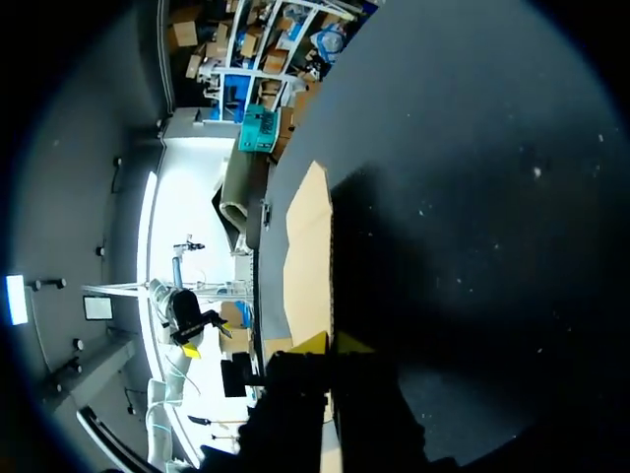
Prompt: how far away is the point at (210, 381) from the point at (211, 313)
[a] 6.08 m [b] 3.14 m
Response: b

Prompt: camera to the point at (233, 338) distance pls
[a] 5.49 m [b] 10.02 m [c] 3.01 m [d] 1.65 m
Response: d

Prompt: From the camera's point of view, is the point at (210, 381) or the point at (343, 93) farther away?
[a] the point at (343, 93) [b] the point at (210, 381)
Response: b

